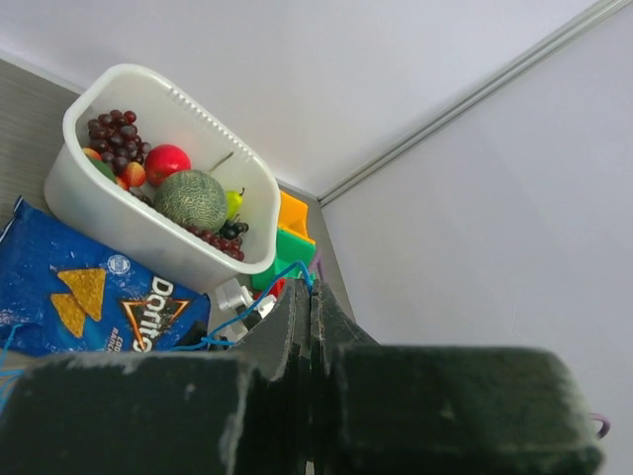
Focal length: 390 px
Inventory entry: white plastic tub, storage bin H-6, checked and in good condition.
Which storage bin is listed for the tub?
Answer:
The tub is listed in storage bin H-6.
What is the depth value of the chip bag @ [89, 298]? (in centimetres) Digits only.
Answer:
50
Checking: how far is point [246, 259] from my camera right now? (in centimetres) Digits only.
Answer:
66
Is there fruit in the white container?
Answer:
Yes, the white container holds several kinds of fruit.
Let me know the depth of the fruit basket @ [99, 213]. (in centimetres) Digits only.
Answer:
49
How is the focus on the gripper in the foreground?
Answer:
Somewhat blurry.
What's the depth of point [305, 77] in this frame? (in centimetres) Digits only.
Answer:
83
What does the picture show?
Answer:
A dark gripper is in front of a white tub of fruit, a blue Doritos bag and some colorful items beside pale walls.
